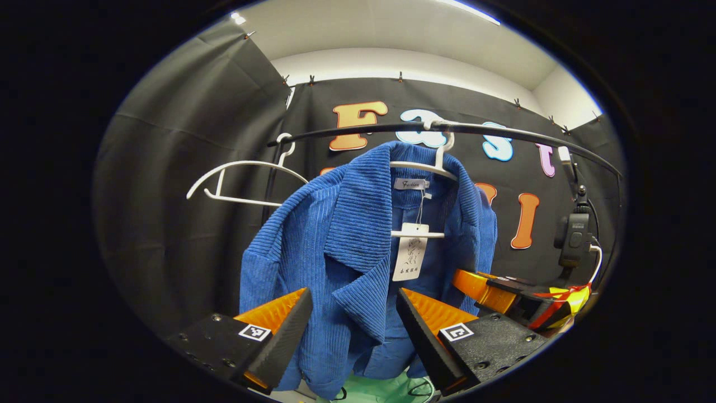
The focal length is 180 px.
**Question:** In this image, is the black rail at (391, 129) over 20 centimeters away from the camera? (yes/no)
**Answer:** Yes

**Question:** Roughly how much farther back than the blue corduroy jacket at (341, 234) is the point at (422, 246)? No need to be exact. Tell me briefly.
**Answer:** 7 centimeters.

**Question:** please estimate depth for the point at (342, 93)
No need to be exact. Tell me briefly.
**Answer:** 81 centimeters.

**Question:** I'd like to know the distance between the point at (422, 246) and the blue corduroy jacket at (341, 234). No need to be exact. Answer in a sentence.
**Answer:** I'd say 13 centimeters.

